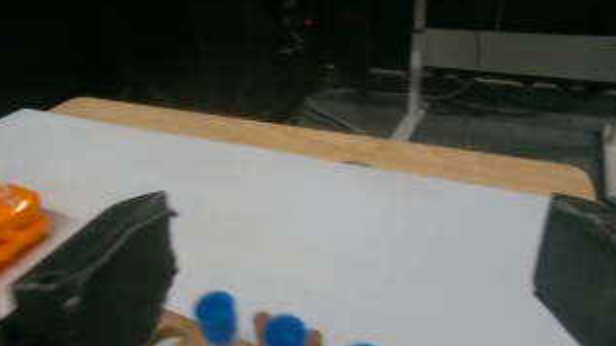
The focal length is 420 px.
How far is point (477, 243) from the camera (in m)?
0.354
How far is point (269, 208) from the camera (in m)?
0.414
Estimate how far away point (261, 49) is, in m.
1.629
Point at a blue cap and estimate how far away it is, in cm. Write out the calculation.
Location: (284, 337)
Edge pixels: (265, 345), (304, 345)
Apparent size = 304 − 265 = 39 px
Physical size ≈ 1.4 cm
Distance = focal length × physical size ÷ apparent size = 420 × 1.4 ÷ 39 = 15.1 cm
